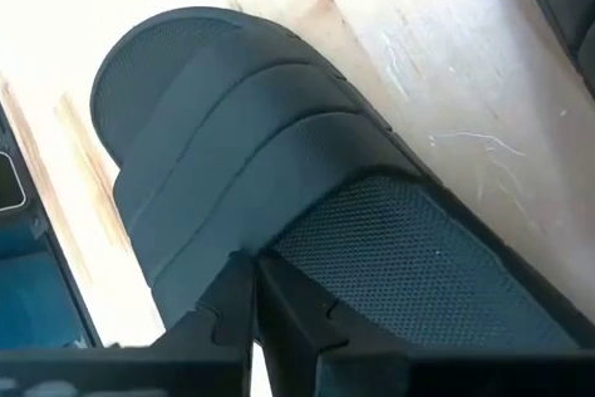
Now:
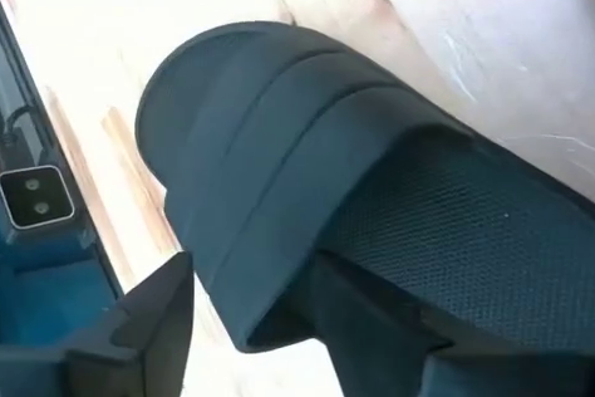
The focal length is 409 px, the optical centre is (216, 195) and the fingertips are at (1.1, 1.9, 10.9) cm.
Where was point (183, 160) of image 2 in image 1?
[140, 148]
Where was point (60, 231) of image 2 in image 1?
[11, 220]
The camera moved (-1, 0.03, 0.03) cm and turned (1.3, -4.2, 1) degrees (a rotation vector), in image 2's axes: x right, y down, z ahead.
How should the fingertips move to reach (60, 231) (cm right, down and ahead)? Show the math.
Match in image 1: (11, 220)
Lens distortion: small, but the point shifts too little to triangulate reliably
Depth ≈ 28.0 cm
Right of the camera = (x − centre x) × depth / focal length = (60 − 216) × 28.0 / 409 = -10.7 cm
Down from the camera = (y − centre y) × depth / focal length = (231 − 195) × 28.0 / 409 = 2.5 cm
From the fingertips = (right, down, depth) − fingertips = (-10.7, 2.5, 28.0) − (1.1, 1.9, 10.9) = (-11.8, 0.6, 17.1) cm
Would closing now pinch that exact spot? no
